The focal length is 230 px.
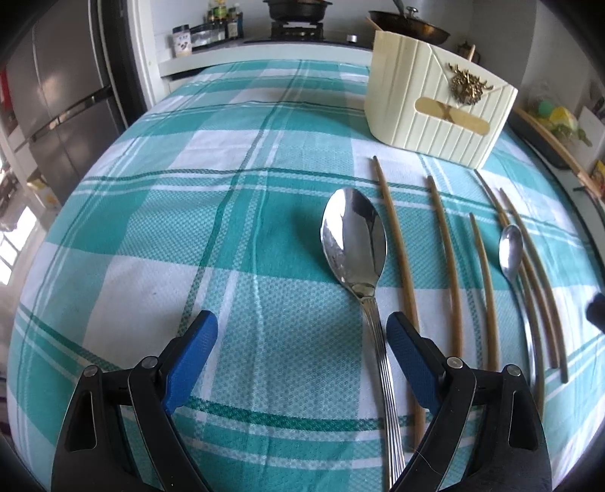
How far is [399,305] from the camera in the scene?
0.409 feet

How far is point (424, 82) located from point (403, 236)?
0.154m

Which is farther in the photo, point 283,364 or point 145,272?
point 145,272

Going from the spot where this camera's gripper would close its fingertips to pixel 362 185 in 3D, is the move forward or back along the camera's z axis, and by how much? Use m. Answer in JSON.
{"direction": "forward", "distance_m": 0.050}

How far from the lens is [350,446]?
81 mm

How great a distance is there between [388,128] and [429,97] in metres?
0.060

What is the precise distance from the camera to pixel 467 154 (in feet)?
0.669

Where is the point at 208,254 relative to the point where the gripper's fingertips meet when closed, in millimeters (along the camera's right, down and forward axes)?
(-58, -33, 9)

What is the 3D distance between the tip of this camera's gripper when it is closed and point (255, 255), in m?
0.043

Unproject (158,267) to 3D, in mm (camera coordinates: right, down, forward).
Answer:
(-93, 11, 133)

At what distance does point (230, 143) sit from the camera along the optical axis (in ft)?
0.701

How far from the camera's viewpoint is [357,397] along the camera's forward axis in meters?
0.096

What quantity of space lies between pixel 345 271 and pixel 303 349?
0.049m

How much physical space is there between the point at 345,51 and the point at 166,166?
1.854ft

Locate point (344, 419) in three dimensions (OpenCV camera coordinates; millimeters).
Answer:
(21, 81, 90)

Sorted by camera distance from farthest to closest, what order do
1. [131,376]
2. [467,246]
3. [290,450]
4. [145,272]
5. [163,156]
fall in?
1. [163,156]
2. [467,246]
3. [145,272]
4. [290,450]
5. [131,376]

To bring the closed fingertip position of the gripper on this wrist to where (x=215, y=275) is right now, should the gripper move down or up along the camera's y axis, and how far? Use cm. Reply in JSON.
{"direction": "up", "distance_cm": 2.0}

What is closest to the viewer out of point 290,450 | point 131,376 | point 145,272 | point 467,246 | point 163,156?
point 131,376

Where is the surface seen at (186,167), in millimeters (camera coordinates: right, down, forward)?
(-107, -78, 192)

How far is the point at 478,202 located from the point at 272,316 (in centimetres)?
22.2

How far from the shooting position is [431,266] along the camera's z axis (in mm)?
140

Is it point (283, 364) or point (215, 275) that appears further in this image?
point (215, 275)

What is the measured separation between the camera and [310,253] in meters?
0.143

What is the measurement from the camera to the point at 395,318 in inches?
4.04

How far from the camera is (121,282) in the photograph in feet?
0.407

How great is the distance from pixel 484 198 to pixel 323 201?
0.604 ft
